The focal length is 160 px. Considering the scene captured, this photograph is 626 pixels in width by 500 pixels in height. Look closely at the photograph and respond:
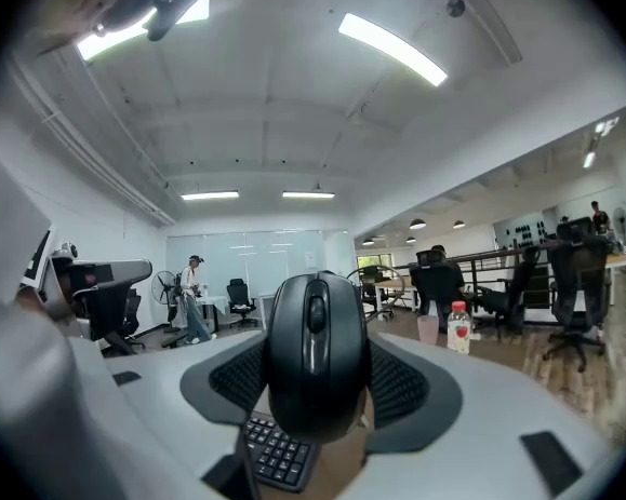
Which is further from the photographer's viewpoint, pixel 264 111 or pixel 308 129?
pixel 308 129

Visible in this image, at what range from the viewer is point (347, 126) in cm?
272.9

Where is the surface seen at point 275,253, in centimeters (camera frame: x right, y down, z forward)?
(-103.2, 8.7, 441.0)

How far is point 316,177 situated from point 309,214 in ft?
3.81

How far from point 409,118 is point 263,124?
2791 mm

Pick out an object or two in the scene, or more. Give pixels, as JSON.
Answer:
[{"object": "mouse", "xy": [315, 343]}, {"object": "black keyboard", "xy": [275, 451]}]

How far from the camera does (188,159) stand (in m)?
2.89

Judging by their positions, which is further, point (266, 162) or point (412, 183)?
point (266, 162)

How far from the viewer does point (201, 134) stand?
7.863ft

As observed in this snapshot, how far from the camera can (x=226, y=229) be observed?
416.7cm

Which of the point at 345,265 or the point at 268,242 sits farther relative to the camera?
the point at 345,265

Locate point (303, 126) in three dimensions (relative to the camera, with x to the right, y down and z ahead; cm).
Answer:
(-19.7, -234.9, 270.9)

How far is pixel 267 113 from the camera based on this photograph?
2.27m

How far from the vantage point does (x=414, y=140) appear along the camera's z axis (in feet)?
8.37

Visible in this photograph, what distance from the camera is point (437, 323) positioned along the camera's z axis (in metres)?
0.48

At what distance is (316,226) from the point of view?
4828mm

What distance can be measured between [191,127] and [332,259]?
465.1 cm

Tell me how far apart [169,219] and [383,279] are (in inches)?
209.96
